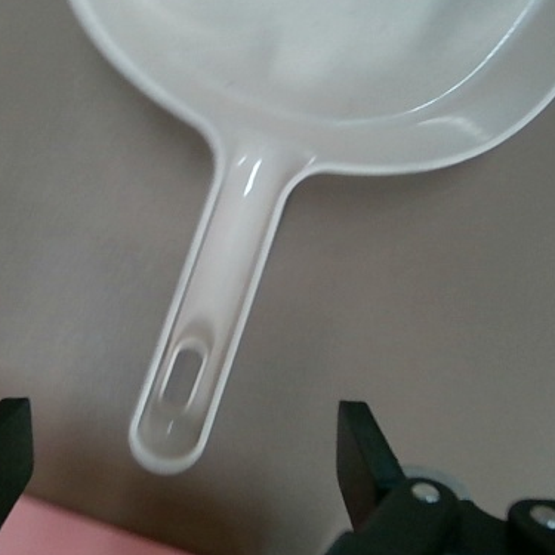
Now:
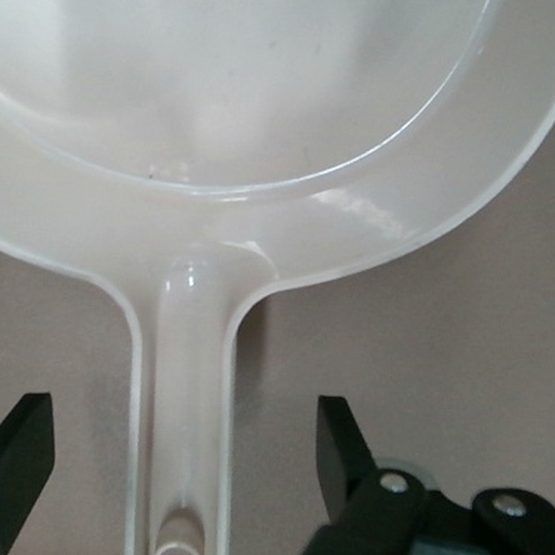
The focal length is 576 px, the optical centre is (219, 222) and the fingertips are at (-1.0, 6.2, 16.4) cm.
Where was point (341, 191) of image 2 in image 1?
[371, 135]
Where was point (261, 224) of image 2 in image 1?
[310, 134]
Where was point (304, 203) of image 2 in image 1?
[343, 133]
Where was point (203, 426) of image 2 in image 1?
[238, 264]
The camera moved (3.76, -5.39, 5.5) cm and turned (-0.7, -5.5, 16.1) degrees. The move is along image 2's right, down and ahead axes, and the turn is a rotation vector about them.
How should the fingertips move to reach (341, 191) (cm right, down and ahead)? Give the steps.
Match in image 1: (371, 135)
Lens distortion: small
With the camera's turn undone = (371, 135) rotated by (0.7, 5.5, -16.1) degrees = (399, 77)
Disparity in y = 77 - 191 = -114 px
Pixels from centre = 77 - 222 = -145 px
Depth = (focal length * move down - pixels from centre * move ahead) / disparity = (576 * (-5.39) - (-145) * 5.5) / (-114) = (-3104.64 - (-797.5)) / (-114) = -2307.14 / (-114) = 20.2 cm
Right of the camera = (x - centre x) * depth / focal length = (341 - 219) * 20.2 / 576 = 4.3 cm
Down from the camera = (y - centre y) * depth / focal length = (191 - 222) * 20.2 / 576 = -1.1 cm
From the fingertips = (right, down, depth) - fingertips = (4.3, -1.1, 20.2) - (-1.0, 6.2, 16.4) = (5.3, -7.3, 3.8) cm
Is that point where the fingertips would close? no
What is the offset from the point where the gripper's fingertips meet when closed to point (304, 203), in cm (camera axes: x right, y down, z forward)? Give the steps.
Match in image 1: (343, 133)
Lens distortion: small
With the camera's turn undone = (343, 133) rotated by (0.7, 5.5, -16.1) degrees = (370, 84)
Disparity in y = 84 - 203 = -119 px
Pixels from centre = 84 - 222 = -138 px
Depth = (focal length * move down - pixels from centre * move ahead) / disparity = (576 * (-5.39) - (-138) * 5.5) / (-119) = (-3104.64 - (-759)) / (-119) = -2345.64 / (-119) = 19.7 cm
Right of the camera = (x - centre x) * depth / focal length = (304 - 219) * 19.7 / 576 = 2.9 cm
Down from the camera = (y - centre y) * depth / focal length = (203 - 222) * 19.7 / 576 = -0.6 cm
From the fingertips = (right, down, depth) - fingertips = (2.9, -0.6, 19.7) - (-1.0, 6.2, 16.4) = (3.9, -6.8, 3.3) cm
Is that point where the fingertips would close? no
